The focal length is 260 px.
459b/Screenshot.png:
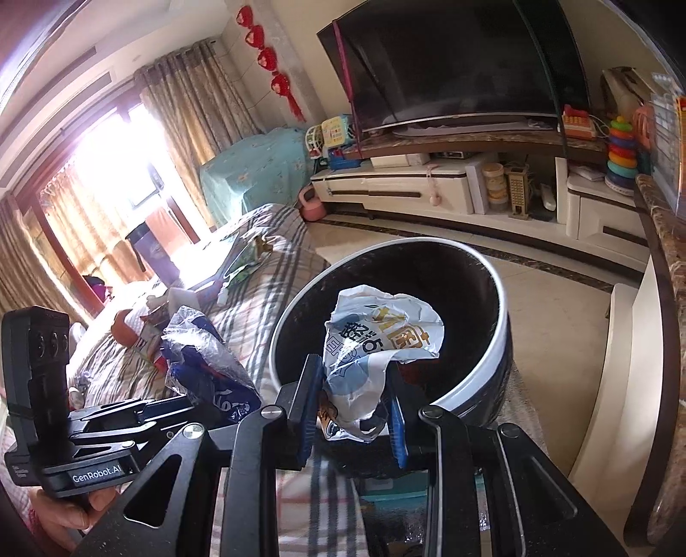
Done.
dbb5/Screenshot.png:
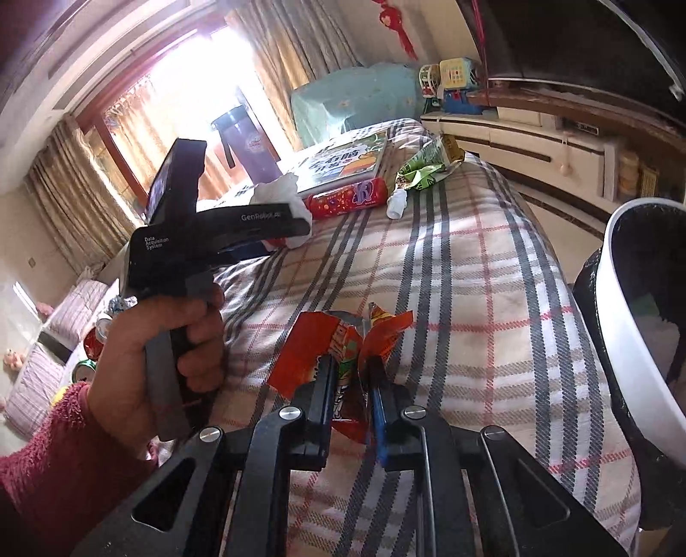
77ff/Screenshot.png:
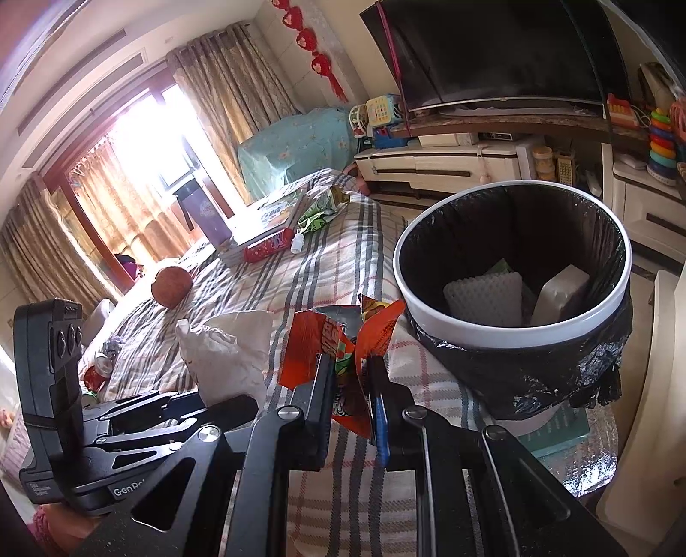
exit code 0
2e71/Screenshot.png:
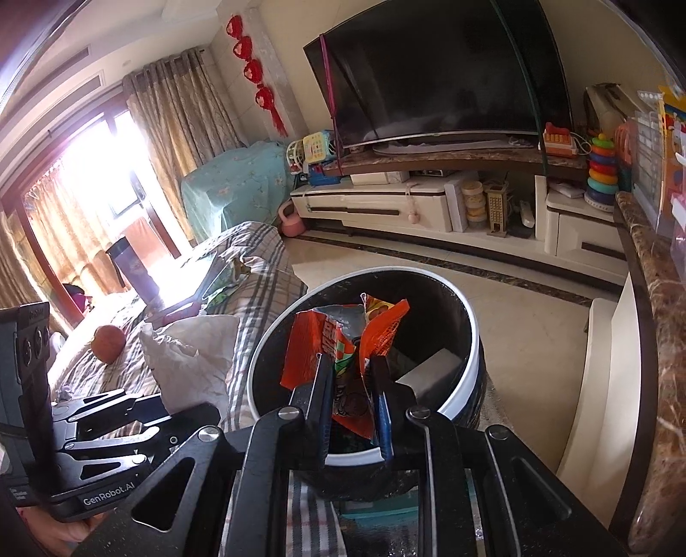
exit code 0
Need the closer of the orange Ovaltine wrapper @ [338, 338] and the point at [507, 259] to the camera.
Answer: the orange Ovaltine wrapper @ [338, 338]
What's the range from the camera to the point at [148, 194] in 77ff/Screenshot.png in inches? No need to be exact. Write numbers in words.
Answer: one hundred six inches
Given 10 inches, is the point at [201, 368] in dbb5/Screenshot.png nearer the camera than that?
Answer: yes
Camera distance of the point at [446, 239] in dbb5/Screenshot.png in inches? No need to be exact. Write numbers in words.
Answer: seven inches
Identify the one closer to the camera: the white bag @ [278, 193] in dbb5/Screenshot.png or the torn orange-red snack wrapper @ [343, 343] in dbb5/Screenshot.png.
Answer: the torn orange-red snack wrapper
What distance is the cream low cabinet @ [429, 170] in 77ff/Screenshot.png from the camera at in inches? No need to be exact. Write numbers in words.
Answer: forty-seven inches
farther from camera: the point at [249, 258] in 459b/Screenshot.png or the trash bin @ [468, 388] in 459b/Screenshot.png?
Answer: the point at [249, 258] in 459b/Screenshot.png
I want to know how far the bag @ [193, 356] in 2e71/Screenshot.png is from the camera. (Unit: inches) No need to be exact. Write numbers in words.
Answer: five inches
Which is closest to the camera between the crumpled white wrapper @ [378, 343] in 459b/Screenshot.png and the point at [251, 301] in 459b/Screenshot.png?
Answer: the crumpled white wrapper @ [378, 343] in 459b/Screenshot.png
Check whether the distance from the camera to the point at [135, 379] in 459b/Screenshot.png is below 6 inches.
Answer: no
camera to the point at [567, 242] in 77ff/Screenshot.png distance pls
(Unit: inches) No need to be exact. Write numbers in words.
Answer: eight inches
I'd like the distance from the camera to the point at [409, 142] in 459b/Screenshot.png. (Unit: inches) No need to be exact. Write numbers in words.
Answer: thirty-nine inches
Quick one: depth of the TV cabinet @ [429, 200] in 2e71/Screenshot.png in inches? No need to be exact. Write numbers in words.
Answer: thirty-nine inches
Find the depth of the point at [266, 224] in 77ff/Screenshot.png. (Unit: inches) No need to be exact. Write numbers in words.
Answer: eighteen inches
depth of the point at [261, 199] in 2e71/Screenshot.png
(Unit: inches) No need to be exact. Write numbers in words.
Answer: sixty-five inches
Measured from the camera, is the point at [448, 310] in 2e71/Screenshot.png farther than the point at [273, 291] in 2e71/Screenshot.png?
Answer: no
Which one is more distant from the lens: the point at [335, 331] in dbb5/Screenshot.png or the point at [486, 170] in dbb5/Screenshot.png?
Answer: the point at [486, 170] in dbb5/Screenshot.png
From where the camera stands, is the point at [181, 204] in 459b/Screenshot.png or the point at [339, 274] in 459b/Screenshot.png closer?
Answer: the point at [339, 274] in 459b/Screenshot.png
